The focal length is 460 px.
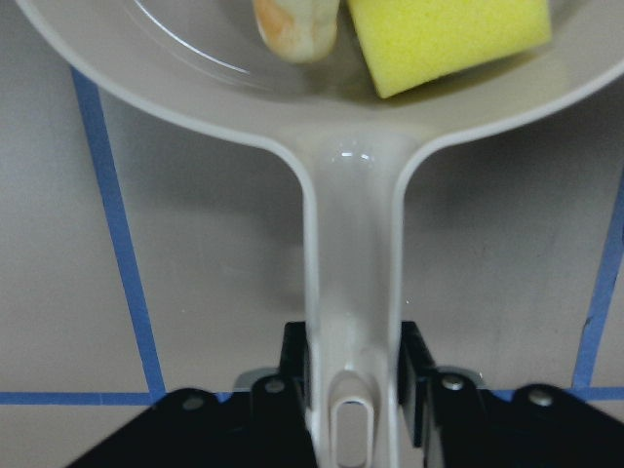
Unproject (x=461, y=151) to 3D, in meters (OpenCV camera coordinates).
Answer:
(0.062, -0.036, 0.201)

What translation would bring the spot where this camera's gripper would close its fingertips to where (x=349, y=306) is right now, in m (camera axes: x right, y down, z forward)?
(-0.001, -0.012, 0.006)

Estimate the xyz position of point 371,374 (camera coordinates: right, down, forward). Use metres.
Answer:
(0.018, 0.050, 0.160)

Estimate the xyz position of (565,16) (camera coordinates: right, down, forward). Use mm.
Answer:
(91, -80, 168)

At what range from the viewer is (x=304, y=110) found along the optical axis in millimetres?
181

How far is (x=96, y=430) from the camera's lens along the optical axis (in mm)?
274

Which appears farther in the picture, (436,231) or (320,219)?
(436,231)

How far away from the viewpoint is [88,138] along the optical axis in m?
0.202

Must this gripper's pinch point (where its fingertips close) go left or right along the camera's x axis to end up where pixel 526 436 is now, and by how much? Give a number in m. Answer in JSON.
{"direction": "right", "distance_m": 0.033}

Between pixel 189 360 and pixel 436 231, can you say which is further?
pixel 189 360

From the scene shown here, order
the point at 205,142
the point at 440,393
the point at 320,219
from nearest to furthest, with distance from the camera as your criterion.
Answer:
the point at 440,393 → the point at 320,219 → the point at 205,142

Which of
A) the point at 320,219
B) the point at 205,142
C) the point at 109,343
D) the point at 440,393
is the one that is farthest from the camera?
the point at 109,343

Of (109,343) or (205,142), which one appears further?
(109,343)

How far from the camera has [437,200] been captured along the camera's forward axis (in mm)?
209

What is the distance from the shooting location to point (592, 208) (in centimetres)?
20.9

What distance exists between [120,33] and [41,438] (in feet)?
0.815

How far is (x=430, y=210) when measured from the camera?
211 millimetres

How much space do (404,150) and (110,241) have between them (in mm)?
151

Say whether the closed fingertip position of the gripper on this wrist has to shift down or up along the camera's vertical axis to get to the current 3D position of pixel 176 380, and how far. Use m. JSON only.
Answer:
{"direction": "down", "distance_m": 0.044}

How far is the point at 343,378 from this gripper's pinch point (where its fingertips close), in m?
0.014

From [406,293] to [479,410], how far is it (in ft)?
0.440

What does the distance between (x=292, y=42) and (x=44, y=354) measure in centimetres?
21.5

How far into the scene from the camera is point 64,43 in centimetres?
13.6

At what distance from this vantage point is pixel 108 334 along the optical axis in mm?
245

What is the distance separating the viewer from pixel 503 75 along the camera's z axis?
168 mm

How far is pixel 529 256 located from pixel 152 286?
18.7 centimetres

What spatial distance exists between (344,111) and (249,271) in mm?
93
